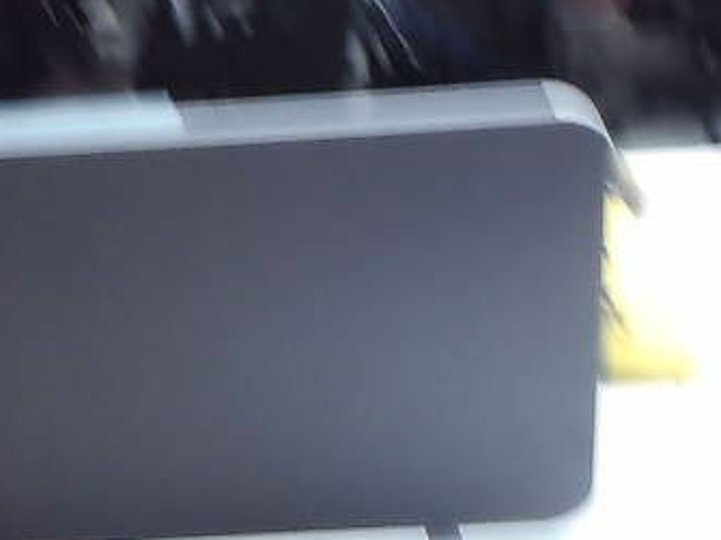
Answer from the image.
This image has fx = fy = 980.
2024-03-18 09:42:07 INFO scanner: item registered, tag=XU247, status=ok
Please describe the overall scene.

A large, flat, dark grey panel with rounded corners and a pale upper edge fills most of the view. Something yellow shows beyond its right side against a very bright white area, and the region above it is dark and blurred.

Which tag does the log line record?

XU247

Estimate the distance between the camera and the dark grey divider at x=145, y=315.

60.0 cm from the camera.

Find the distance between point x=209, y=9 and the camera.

Approximately 325.3 cm.

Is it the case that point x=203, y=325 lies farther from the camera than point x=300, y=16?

no

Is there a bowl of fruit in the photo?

No, there is no bowl of fruit in the photo.

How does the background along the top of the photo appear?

It appears dark and blurred, with some lighter streaks.

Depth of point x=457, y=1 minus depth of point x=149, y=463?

I'd say 225.3 cm.

